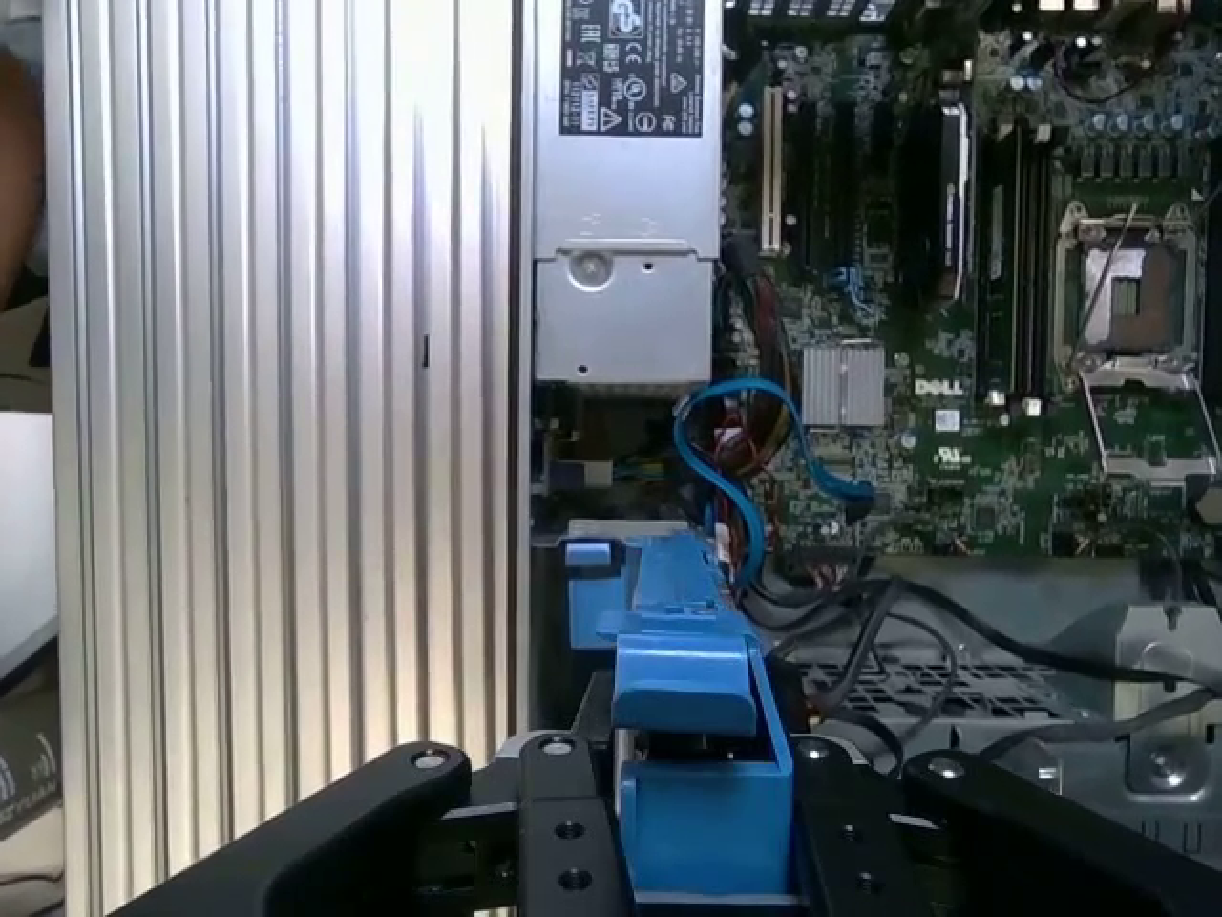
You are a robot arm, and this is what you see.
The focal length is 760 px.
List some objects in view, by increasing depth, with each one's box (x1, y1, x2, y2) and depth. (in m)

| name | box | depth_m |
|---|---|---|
| silver power supply | [533, 0, 722, 386] | 0.261 |
| black cable | [978, 688, 1216, 760] | 0.297 |
| black cable | [823, 709, 905, 772] | 0.336 |
| black cable | [901, 579, 1201, 684] | 0.382 |
| green motherboard | [724, 29, 1222, 558] | 0.387 |
| blue cable | [674, 378, 874, 586] | 0.409 |
| black cable | [750, 577, 827, 609] | 0.409 |
| black cable | [768, 602, 859, 659] | 0.421 |
| black cable | [743, 581, 886, 657] | 0.421 |

